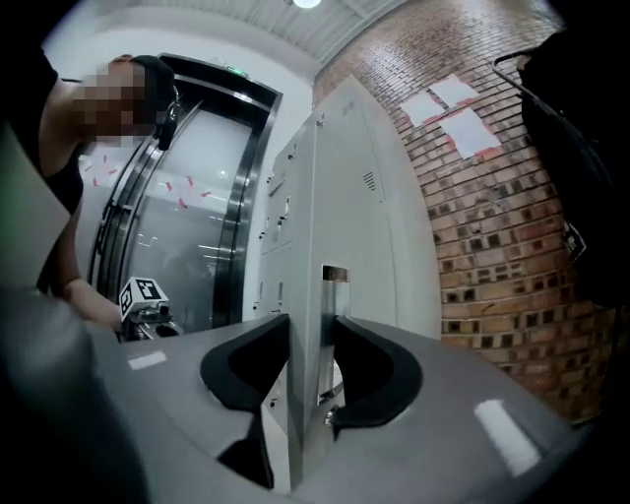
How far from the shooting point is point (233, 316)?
0.784 m

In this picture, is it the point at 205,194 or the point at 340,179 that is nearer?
the point at 340,179

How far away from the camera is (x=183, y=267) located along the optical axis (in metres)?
0.813

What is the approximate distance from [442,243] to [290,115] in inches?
77.51

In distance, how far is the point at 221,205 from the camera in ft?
3.410

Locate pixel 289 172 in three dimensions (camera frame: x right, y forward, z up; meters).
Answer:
(-0.150, 0.808, 0.447)

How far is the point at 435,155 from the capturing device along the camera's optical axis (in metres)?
0.535

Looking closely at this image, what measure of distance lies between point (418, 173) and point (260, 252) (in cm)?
102.7

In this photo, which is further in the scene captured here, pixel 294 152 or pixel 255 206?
pixel 255 206

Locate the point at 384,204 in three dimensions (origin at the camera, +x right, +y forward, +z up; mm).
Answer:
(157, 314, 102)

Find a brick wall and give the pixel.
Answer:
(492, 198)

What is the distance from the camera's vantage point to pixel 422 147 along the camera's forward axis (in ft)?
1.921

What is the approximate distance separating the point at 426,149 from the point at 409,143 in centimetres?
12.2

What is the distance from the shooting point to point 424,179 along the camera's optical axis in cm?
58.3

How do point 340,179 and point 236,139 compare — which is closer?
point 340,179

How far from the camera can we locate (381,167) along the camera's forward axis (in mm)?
332

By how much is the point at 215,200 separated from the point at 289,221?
30.93 inches

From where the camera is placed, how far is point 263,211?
1026mm
